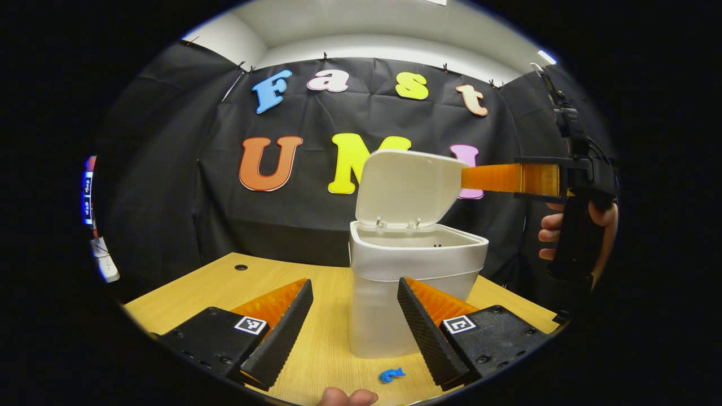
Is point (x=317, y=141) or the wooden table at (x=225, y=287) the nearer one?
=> the wooden table at (x=225, y=287)
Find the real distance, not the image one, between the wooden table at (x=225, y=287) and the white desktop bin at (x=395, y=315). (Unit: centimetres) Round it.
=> 45 cm
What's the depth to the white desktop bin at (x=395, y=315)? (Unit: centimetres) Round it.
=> 18 cm
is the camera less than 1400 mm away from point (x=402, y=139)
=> yep
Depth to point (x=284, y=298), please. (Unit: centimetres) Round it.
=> 10 cm
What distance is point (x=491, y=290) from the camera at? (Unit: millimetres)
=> 404 mm
